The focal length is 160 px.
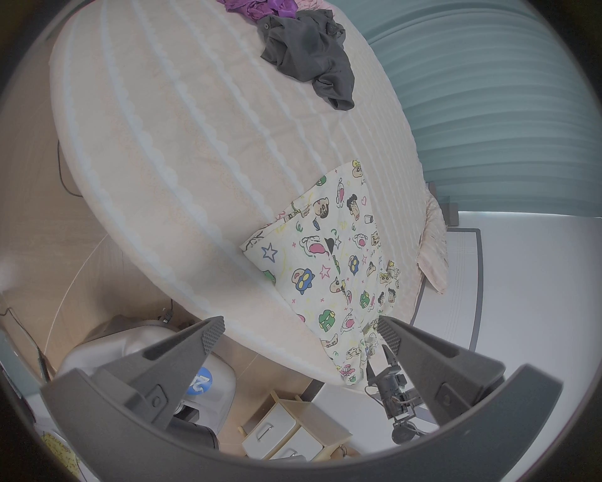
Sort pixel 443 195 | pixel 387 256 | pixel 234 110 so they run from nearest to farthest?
1. pixel 234 110
2. pixel 387 256
3. pixel 443 195

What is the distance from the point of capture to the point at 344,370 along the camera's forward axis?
0.372 metres

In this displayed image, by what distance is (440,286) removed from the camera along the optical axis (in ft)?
2.837

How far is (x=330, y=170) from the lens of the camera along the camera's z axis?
32.1 cm

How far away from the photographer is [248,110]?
20.4 cm

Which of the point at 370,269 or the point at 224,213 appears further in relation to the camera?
the point at 370,269

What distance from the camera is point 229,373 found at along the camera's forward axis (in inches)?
15.02

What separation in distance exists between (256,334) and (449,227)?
5.774 ft

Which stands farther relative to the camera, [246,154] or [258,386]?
[258,386]

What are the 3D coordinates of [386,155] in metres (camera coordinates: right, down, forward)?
(0.322, -0.321, 0.524)

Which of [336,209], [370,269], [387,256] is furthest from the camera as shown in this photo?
[387,256]

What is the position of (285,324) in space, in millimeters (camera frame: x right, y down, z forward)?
(-26, 144, 261)

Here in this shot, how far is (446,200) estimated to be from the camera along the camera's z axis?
1.315 meters

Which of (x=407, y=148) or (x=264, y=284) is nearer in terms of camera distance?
(x=264, y=284)

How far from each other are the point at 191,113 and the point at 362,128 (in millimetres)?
459

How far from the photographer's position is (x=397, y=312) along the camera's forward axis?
64.6 cm

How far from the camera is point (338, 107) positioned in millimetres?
326

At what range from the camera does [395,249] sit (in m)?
0.574

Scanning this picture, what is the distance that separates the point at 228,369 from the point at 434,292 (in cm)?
126.1

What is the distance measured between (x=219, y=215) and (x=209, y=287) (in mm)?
94

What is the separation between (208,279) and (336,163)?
0.328m

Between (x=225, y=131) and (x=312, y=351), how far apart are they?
429 mm

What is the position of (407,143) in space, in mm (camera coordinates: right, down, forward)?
(634, -575, 764)
